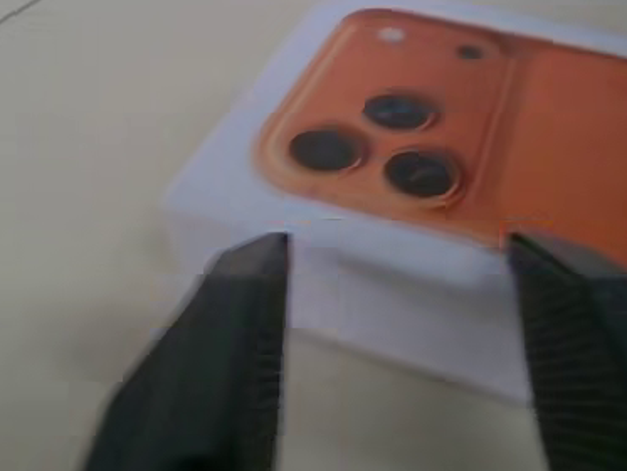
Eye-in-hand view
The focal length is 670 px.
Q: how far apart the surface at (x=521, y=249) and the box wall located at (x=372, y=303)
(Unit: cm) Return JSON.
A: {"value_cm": 2.8}
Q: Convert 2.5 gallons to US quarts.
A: 2.5 US gallons is equal to 10 US quarts.
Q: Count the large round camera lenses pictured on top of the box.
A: three
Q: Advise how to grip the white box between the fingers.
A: hold it by its sides, gently, without crushing it
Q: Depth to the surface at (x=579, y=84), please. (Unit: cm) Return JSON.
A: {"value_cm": 14.8}
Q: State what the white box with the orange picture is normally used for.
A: packaging a phone
